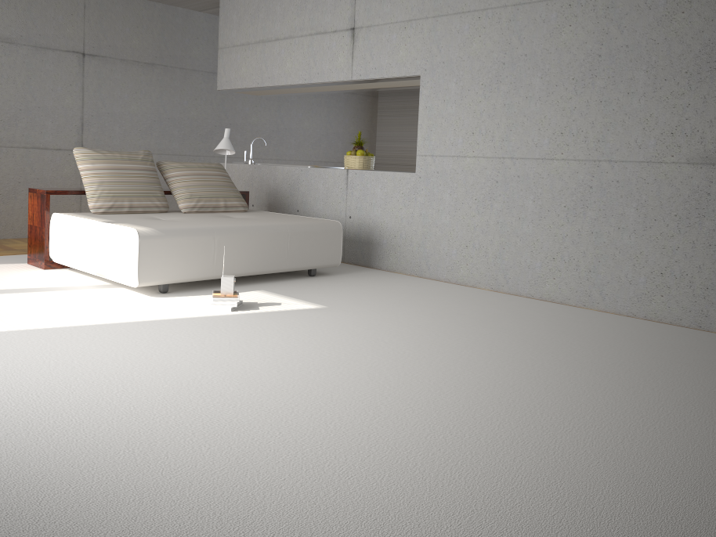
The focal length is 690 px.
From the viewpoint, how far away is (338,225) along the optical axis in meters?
6.58

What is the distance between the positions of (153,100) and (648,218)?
6.71 m

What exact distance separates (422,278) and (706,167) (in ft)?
8.97

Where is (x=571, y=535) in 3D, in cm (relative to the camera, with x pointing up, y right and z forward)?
(-79, 63, 214)

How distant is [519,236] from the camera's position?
5989 mm

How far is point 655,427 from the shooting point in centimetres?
306

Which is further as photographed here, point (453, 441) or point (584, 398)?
point (584, 398)

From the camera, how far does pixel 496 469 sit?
2568mm

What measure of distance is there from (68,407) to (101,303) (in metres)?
2.13

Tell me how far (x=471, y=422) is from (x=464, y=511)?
786 millimetres

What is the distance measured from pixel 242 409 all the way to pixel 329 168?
485 cm

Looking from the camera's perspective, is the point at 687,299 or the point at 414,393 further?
the point at 687,299

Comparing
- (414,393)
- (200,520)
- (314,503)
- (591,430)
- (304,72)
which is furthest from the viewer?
(304,72)

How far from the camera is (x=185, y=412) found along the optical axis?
2.96 meters

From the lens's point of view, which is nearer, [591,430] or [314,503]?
[314,503]

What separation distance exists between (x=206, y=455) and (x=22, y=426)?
0.78 metres

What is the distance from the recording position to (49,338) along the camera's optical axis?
3.99 metres

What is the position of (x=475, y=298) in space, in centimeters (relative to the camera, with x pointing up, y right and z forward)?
(-25, 98, 582)

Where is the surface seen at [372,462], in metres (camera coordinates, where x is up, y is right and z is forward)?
(-0.70, 0.05, 2.57)

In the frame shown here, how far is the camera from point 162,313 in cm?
475

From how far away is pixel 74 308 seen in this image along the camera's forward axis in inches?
188

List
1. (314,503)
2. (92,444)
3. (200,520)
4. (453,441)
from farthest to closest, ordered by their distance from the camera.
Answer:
(453,441) > (92,444) > (314,503) > (200,520)

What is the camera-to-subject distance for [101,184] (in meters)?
6.23
